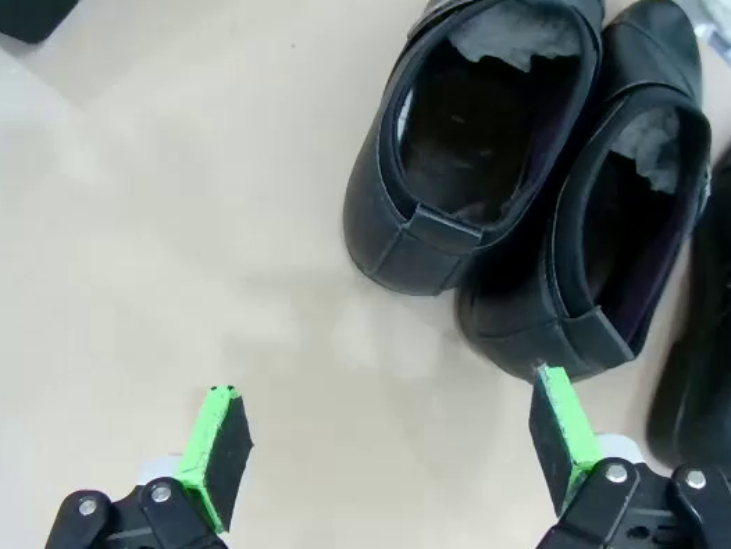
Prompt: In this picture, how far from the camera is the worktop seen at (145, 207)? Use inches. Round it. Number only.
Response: 10

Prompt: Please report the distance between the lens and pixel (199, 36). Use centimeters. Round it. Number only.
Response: 25

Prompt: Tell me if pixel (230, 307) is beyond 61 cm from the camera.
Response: No

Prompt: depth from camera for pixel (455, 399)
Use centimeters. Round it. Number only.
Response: 25

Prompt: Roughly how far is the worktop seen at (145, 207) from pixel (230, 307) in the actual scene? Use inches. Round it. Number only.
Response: 3

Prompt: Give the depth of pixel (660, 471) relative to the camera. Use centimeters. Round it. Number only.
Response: 26

